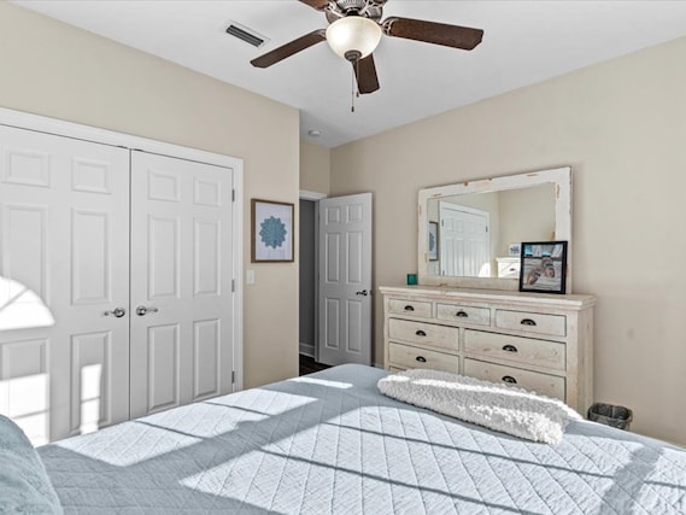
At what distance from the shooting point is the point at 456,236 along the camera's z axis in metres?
3.75

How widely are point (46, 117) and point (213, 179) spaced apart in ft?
3.64

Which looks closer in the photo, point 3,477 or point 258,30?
point 3,477

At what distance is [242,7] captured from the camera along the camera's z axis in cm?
222

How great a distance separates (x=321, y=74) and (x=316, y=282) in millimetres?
2645

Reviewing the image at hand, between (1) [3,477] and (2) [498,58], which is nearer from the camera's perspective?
(1) [3,477]

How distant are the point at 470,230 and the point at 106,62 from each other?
307 centimetres

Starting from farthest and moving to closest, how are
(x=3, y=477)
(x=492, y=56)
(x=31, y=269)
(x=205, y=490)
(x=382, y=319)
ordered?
(x=382, y=319), (x=492, y=56), (x=31, y=269), (x=205, y=490), (x=3, y=477)

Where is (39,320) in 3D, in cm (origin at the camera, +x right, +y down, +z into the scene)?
(-175, 36, 223)

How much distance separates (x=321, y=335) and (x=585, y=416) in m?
2.88

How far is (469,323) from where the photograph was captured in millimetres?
3096

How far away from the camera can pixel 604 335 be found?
9.55 ft

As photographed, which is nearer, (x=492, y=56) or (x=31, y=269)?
(x=31, y=269)

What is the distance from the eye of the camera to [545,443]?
4.23 ft

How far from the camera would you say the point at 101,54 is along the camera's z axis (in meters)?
2.49

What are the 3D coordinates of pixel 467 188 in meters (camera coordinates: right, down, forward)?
(1.11, -0.62, 3.63)

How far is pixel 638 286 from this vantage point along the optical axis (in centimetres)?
278

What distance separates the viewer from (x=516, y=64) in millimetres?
2920

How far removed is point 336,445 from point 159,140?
242cm

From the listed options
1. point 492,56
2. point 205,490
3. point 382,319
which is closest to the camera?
point 205,490

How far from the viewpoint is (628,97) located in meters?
2.82

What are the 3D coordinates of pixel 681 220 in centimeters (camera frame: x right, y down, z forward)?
(214, -24, 261)

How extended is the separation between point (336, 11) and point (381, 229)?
2698 millimetres
